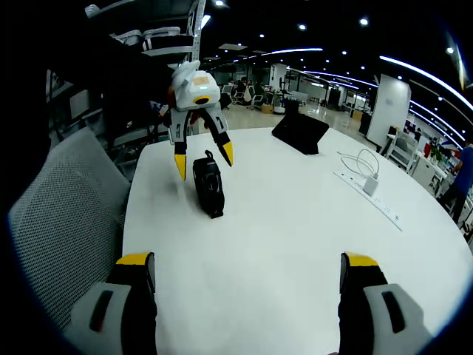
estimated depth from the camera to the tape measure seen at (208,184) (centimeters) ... 27
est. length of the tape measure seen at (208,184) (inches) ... 4
